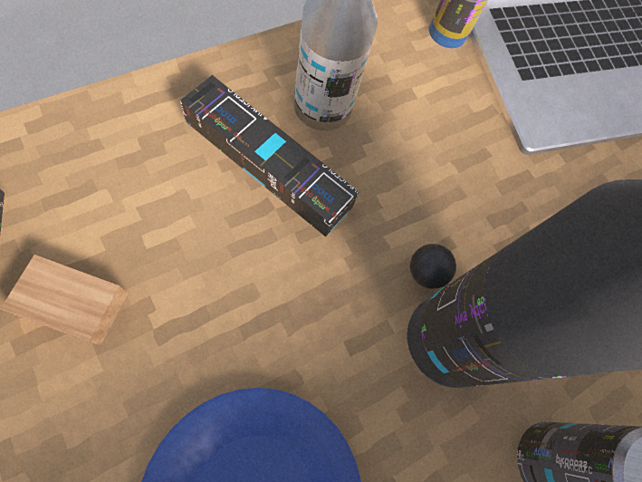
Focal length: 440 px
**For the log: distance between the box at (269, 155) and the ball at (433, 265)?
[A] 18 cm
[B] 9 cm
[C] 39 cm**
A

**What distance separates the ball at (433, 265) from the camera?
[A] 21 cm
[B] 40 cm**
B

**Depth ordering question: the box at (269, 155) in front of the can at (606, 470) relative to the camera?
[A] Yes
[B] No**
B

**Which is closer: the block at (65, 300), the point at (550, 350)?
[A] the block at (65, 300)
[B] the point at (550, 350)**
B

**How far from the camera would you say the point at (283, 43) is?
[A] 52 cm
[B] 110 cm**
A

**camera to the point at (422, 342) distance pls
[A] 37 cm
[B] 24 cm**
A

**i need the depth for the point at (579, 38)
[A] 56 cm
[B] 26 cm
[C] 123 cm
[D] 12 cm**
A

